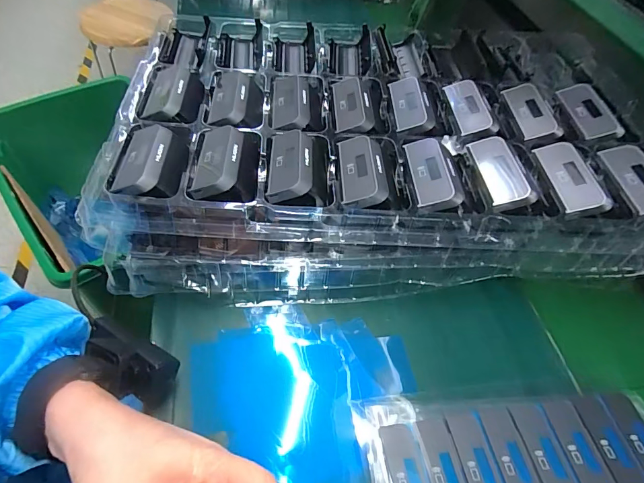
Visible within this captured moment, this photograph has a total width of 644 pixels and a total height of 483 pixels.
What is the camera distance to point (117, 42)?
45.03 inches

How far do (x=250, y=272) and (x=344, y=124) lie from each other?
0.158 metres

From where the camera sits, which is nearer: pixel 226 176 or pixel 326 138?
pixel 226 176

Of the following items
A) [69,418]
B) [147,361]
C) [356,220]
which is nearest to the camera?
[69,418]

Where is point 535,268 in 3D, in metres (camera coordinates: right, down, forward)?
(0.188, 0.024, 0.358)

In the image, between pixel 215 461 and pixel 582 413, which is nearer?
pixel 215 461

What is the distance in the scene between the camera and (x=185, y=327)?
32.0cm

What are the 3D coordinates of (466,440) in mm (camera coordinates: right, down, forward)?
(105, 147, 291)

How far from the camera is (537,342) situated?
1.183ft

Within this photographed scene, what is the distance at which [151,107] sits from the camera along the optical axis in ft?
1.065

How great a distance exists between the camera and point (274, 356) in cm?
32.5

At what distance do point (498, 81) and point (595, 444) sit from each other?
34.4cm

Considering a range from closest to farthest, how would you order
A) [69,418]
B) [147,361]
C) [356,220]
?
[69,418] → [147,361] → [356,220]

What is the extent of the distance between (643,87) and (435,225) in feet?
2.686

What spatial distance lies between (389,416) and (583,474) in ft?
0.453

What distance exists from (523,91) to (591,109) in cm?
6.3

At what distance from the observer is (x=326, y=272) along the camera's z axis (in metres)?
0.338

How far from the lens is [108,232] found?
286 mm

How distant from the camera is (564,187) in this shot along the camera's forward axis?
1.091 feet

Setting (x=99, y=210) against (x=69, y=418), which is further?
(x=99, y=210)

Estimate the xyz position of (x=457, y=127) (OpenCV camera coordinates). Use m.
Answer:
(0.127, -0.108, 0.374)

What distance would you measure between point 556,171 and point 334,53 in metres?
0.274

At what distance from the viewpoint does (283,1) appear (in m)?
0.752
